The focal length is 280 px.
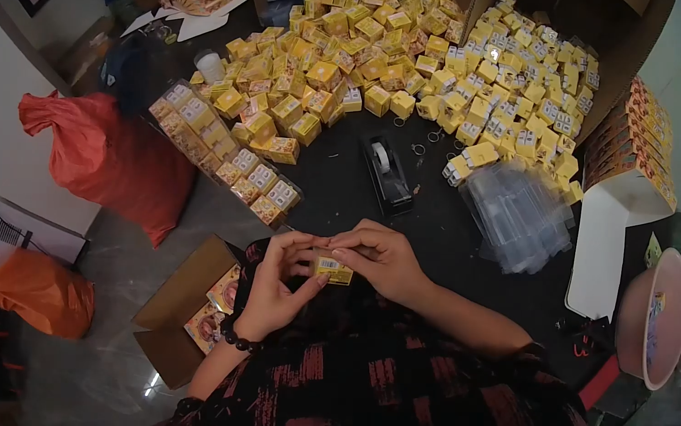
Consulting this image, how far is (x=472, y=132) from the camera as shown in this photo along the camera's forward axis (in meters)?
0.52

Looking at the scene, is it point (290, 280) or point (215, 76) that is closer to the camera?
point (290, 280)

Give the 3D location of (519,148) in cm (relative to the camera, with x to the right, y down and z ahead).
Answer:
(37.1, -12.8, 48.4)

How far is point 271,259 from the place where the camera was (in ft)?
1.01

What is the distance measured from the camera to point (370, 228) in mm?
335

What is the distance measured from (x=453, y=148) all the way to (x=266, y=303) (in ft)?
1.55

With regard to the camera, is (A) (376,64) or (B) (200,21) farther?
(B) (200,21)

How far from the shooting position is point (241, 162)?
0.51 meters

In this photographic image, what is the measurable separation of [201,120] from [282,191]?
0.624 feet

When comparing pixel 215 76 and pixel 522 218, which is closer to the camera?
pixel 522 218

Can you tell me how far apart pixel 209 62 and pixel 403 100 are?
45.3 centimetres

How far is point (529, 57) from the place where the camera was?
468 mm

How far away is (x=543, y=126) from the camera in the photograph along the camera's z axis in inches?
18.23

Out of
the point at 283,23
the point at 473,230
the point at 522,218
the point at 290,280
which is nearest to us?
the point at 290,280

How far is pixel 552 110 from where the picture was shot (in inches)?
17.40

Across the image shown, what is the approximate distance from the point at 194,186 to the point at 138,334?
740 millimetres

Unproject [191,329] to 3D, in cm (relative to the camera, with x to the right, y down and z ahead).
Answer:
(-55.4, 44.6, 88.0)

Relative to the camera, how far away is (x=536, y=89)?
46.0cm

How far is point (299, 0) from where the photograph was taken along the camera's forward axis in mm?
650

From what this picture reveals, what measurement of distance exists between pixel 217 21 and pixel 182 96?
1.935 ft

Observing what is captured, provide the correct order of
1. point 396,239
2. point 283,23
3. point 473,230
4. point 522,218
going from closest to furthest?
point 396,239, point 522,218, point 473,230, point 283,23

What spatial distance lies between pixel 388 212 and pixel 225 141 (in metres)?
0.33

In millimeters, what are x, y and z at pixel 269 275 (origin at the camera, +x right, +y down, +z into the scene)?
(-80, 71, 306)
